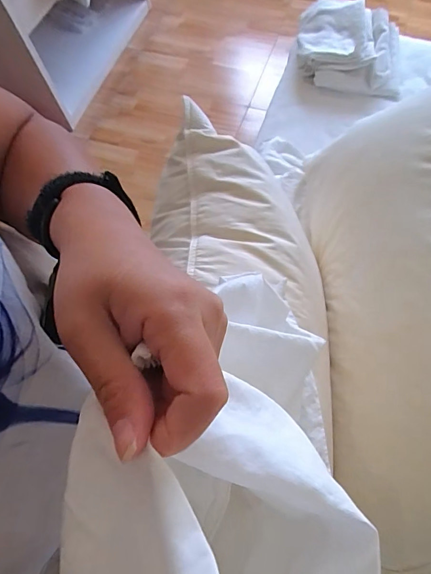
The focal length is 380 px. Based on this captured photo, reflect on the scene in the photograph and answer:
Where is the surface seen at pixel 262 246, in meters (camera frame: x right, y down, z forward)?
(0.069, -0.049, 0.500)

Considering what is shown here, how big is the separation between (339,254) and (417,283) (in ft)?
0.55

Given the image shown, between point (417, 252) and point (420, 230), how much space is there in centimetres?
3.6

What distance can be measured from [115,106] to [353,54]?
1060 mm

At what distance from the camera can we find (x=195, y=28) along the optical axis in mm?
1844

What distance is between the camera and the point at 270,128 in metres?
0.95

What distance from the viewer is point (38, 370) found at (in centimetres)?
20.2

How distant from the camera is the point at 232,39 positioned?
1.77 meters

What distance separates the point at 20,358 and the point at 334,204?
588 mm

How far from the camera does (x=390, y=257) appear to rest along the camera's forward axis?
49.7 centimetres

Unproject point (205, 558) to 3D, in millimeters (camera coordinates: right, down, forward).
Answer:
(-2, 96, 125)

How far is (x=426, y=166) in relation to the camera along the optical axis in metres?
0.52

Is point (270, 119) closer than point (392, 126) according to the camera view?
No

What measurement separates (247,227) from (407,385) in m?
0.29

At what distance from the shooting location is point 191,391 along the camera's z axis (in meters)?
0.13

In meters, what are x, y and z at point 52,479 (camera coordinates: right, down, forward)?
(-0.093, 0.116, 0.226)

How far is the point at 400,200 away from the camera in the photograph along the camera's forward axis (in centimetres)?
52.7

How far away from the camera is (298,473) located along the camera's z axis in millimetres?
174

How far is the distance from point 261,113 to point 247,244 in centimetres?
126.7
